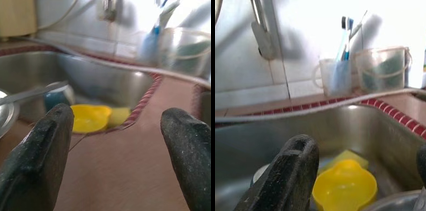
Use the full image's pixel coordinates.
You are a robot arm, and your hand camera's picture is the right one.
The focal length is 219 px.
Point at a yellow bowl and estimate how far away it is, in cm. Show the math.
Position in the image: (342, 190)
Opposite edges: (318, 210), (367, 171)
Apparent size = sqrt((367 - 318)**2 + (210 - 171)**2) = 63 px
True size ~ 10.9 cm
Distance = focal length * true size / apparent size = 219 * 10.9 / 63 = 37.9 cm
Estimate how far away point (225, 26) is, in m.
0.426
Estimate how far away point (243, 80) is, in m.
0.476
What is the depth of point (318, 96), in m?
0.519
